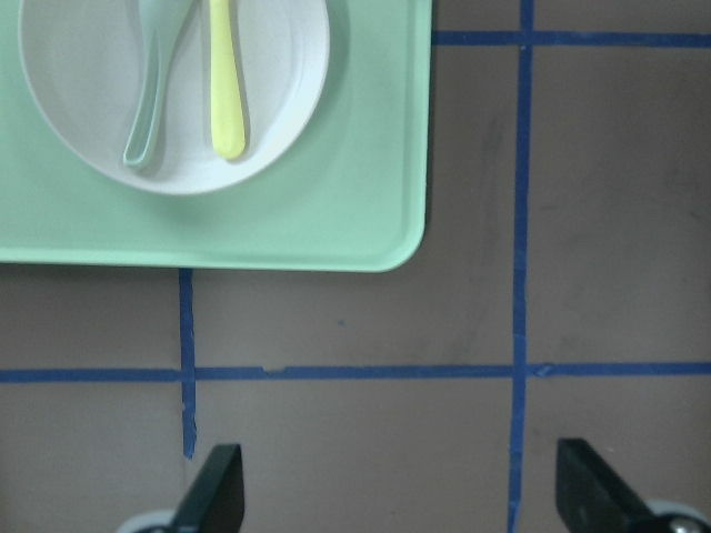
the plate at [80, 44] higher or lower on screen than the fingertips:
Higher.
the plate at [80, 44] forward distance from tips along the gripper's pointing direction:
8.1 inches.
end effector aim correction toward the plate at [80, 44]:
Left: 7.9 inches; up: 7.4 inches.
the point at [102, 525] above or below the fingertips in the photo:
Below.
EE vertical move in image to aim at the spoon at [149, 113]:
Up.
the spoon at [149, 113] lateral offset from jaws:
Left: 6.3 inches.
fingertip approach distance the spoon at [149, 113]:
8.4 inches.
